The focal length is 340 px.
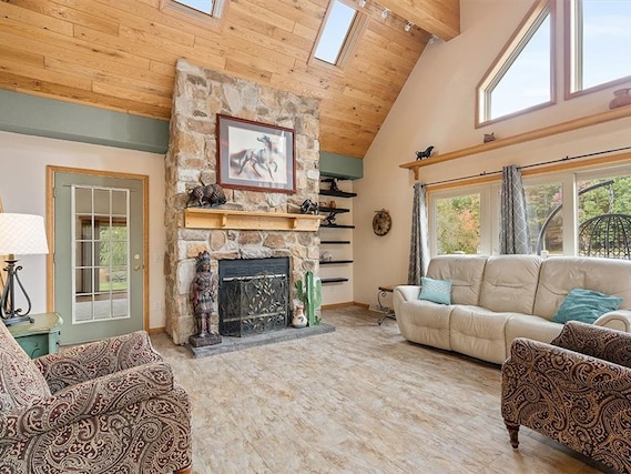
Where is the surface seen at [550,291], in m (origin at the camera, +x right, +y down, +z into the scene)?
(2.26, 0.52, 3.23)

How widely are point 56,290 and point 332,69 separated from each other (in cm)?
441

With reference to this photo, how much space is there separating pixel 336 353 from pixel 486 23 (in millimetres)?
4436

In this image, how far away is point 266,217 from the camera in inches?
174

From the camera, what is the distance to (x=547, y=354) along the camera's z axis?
5.71 feet

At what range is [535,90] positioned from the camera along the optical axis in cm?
390

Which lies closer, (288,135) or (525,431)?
(525,431)

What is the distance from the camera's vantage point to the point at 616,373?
1.49 metres

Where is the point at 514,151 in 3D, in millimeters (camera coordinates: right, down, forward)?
(2366, -1017, 4011)

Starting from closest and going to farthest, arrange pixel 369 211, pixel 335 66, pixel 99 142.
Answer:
pixel 99 142 → pixel 335 66 → pixel 369 211

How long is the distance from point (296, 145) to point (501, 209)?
2771 mm

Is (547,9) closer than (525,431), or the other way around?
(525,431)

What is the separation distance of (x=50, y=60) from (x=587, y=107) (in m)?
5.46

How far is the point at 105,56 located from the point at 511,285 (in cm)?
489

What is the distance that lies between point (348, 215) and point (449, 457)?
4858 mm

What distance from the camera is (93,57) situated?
139 inches

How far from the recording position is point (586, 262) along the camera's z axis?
3102 millimetres

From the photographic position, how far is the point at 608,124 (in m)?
3.27

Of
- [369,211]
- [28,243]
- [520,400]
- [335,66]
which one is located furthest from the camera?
[369,211]

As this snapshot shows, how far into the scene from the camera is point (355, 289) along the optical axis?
20.8ft

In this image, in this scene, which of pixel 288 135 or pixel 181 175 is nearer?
pixel 181 175

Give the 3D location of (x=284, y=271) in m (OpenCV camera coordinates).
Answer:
(-0.42, 0.47, 4.64)

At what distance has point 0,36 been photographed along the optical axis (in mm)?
3167
